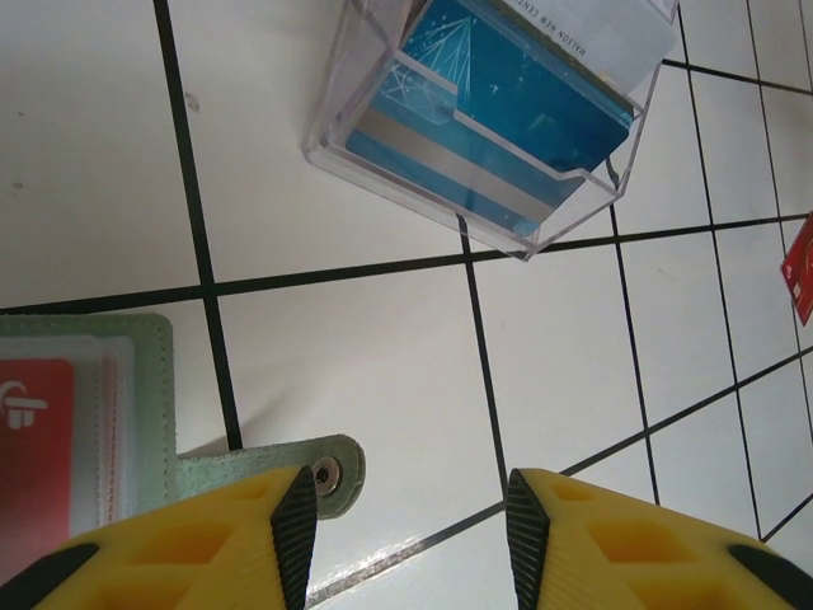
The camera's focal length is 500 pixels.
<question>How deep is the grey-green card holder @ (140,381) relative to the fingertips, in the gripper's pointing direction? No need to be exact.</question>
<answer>4 centimetres.</answer>
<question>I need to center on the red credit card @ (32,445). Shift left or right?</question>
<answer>Left.</answer>
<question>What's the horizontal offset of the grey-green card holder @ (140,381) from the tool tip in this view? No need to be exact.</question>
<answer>Left by 7 centimetres.</answer>
